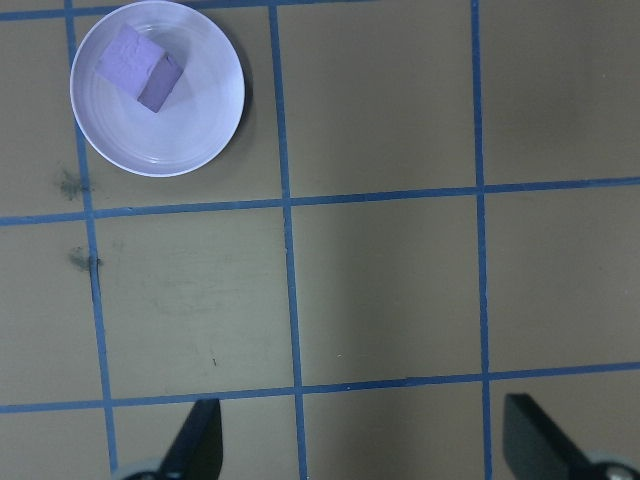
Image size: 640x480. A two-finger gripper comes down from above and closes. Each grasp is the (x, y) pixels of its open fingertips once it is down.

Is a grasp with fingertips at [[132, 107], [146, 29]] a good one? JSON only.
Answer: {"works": true}

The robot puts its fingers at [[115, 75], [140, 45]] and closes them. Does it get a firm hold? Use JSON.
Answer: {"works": false, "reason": "too_narrow"}

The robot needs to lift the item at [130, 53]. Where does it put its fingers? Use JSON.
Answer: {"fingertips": [[121, 99], [162, 40]]}

